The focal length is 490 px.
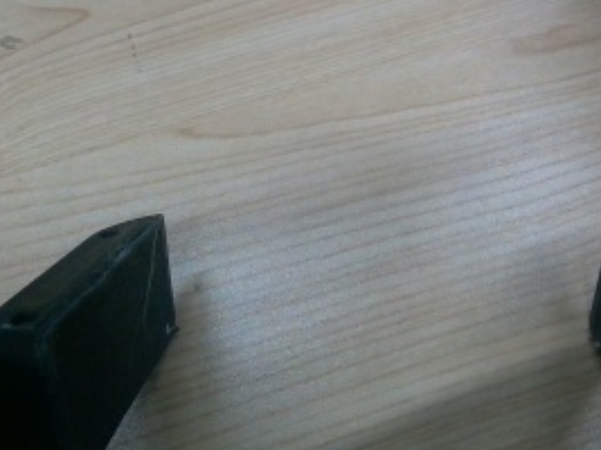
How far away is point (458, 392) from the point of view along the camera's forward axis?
0.091 metres

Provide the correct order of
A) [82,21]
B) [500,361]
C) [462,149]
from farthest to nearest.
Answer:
[82,21] > [462,149] > [500,361]

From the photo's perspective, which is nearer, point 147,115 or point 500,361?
point 500,361

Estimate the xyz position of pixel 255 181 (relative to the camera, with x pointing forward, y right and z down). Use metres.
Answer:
(0.114, -0.010, -0.010)

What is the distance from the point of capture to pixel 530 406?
0.088 meters

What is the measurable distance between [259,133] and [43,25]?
7.2 centimetres

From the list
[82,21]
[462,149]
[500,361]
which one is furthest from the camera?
[82,21]

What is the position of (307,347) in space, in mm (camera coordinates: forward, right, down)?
(96, 2, 24)

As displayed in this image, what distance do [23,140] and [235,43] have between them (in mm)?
58

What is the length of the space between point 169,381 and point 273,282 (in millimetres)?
27

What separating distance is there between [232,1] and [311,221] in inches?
2.92

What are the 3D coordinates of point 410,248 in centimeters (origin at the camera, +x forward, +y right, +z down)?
(10.4, 2.4, 0.5)

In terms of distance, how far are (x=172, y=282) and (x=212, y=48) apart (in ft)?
0.217

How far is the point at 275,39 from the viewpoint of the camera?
0.133 metres

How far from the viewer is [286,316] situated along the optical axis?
10.0 cm

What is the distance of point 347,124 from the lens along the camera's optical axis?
0.392 ft

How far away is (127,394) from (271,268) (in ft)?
0.126

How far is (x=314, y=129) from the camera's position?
0.119 metres

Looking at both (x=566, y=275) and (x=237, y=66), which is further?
(x=237, y=66)

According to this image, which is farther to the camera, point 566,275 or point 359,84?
point 359,84

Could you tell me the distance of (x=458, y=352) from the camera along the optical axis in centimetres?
9.4

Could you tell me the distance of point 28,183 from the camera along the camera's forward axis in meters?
0.118

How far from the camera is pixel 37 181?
118mm
